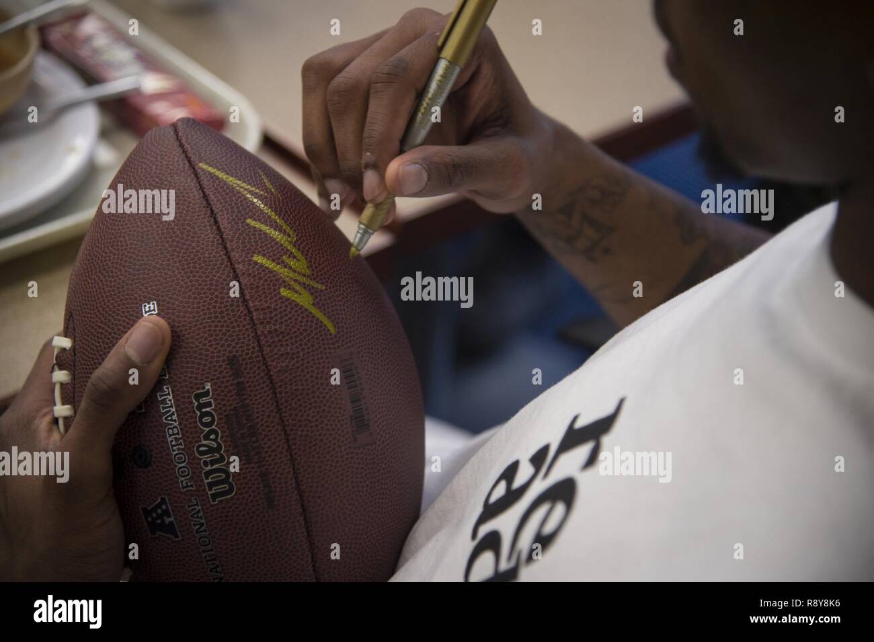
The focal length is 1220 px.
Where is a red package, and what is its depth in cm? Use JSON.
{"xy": [124, 62], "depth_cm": 85.4}
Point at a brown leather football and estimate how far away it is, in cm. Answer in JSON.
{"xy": [247, 371], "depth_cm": 58.4}
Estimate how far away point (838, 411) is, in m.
0.513
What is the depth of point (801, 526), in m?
0.514
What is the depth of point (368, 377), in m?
0.614
